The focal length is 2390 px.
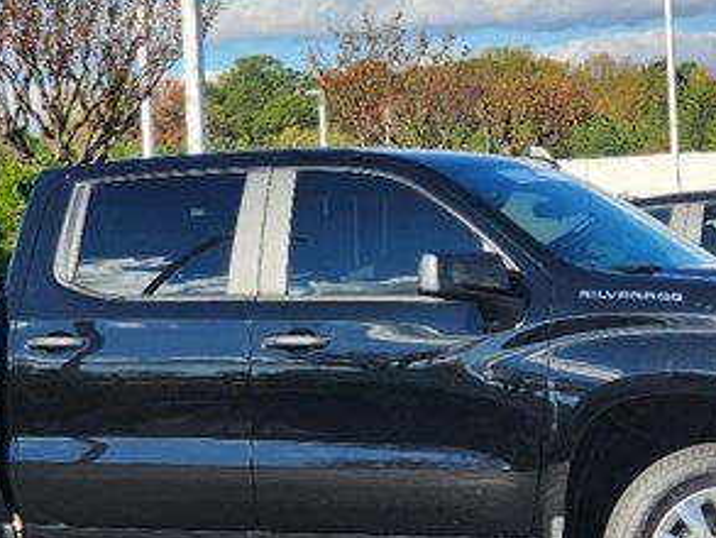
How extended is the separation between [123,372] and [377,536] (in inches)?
49.1

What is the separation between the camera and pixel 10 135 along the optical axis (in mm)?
34878

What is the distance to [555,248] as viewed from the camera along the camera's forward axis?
9135mm

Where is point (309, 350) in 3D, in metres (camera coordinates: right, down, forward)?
(-0.19, 0.31, 9.20)

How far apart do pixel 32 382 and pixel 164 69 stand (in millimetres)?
24923

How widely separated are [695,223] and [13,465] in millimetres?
6008

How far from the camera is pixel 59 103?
1379 inches

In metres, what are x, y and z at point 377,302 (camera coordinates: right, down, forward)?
(0.07, 0.13, 9.18)

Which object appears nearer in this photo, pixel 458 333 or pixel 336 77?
pixel 458 333

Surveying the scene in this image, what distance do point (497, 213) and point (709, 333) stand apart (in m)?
1.03

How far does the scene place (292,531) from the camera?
9269mm

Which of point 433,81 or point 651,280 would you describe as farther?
point 433,81

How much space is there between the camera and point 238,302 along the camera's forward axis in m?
9.44

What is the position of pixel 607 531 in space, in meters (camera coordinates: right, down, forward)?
(0.92, 0.97, 8.80)

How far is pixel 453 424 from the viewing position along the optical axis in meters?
8.98

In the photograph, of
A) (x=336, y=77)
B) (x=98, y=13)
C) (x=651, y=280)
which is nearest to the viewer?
(x=651, y=280)

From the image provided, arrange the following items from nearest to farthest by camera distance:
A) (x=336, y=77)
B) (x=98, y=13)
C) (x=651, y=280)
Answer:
(x=651, y=280), (x=98, y=13), (x=336, y=77)

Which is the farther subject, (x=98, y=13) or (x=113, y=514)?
(x=98, y=13)

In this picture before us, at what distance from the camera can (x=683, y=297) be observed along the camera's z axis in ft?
28.6

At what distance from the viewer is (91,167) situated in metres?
10.1

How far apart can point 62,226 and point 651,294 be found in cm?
260

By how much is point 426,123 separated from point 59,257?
58582 mm

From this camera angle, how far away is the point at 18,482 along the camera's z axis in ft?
32.2
